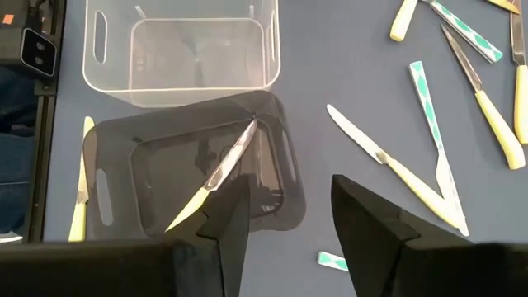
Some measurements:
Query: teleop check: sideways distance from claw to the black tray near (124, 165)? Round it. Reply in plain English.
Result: 7 inches left to line up with the black tray near (124, 165).
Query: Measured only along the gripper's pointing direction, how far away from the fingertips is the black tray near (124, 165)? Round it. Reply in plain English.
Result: 8 inches from the fingertips.
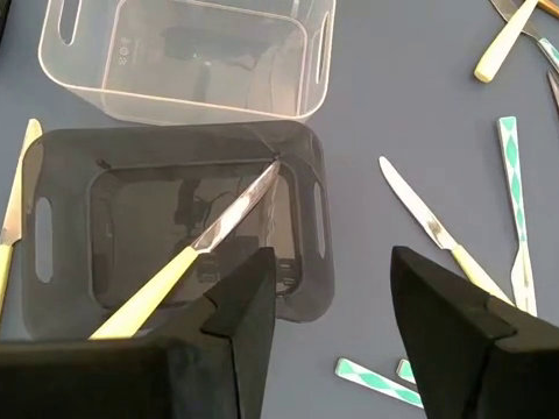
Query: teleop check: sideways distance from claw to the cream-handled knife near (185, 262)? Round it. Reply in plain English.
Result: 4 inches left to line up with the cream-handled knife near (185, 262).
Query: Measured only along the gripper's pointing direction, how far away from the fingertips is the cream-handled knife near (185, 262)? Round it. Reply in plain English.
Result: 6 inches from the fingertips.
